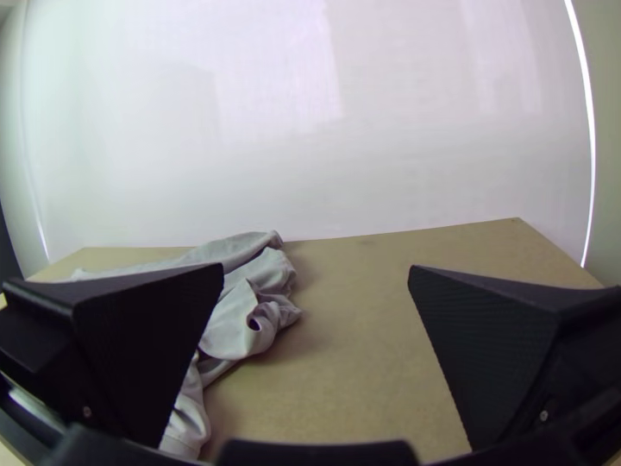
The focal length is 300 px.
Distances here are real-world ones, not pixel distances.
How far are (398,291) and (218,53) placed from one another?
22.08 inches

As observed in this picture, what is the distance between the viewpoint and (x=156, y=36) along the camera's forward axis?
522 mm

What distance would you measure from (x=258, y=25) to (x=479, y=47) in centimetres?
44.9

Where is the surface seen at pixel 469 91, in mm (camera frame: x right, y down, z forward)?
(306, -263, 459)

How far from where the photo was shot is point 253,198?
608mm

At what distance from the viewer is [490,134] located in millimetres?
479

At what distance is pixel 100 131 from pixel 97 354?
0.85 metres

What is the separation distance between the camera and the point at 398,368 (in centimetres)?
23.9

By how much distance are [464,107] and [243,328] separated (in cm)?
52.4

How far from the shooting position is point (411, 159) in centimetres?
52.4

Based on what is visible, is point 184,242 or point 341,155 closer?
point 341,155

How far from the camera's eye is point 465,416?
0.221 ft

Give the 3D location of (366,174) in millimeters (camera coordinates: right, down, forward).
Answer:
(107, -110, 549)

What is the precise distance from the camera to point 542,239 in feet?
1.23

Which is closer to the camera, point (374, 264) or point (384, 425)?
point (384, 425)

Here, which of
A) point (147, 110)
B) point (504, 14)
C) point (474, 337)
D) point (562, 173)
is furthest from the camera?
point (147, 110)

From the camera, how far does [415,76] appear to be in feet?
1.54

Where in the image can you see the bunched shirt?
(235, 323)
